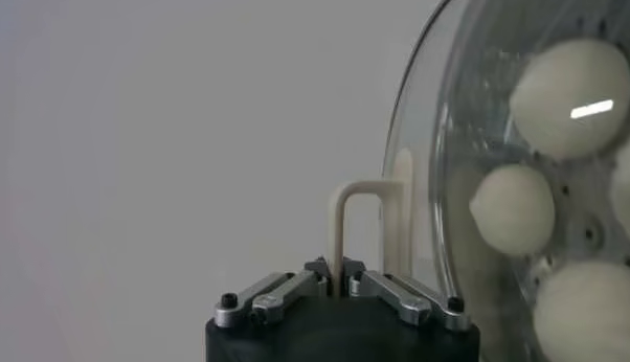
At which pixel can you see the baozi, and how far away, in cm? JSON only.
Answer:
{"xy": [569, 86], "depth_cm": 21.5}

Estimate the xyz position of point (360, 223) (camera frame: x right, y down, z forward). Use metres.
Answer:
(0.069, 0.064, 0.521)

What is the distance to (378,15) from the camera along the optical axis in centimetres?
53.6

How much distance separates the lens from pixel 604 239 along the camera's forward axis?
223mm

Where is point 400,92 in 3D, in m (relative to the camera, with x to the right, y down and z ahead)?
(0.131, -0.136, 0.526)

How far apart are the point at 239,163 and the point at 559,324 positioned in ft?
1.41

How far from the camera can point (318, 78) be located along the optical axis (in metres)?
0.53

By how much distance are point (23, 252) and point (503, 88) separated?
25.80 inches

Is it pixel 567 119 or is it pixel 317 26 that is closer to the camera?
pixel 567 119

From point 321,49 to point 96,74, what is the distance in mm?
344

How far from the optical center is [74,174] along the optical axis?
1.681 ft

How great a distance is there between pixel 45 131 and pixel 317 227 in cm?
43.1

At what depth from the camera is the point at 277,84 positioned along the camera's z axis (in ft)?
1.74

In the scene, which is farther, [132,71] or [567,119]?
[132,71]

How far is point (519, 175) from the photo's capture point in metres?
0.28

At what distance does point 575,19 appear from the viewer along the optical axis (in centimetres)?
24.5

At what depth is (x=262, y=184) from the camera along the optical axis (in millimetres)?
521

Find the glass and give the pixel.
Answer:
(475,47)

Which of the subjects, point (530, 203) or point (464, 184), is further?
point (464, 184)
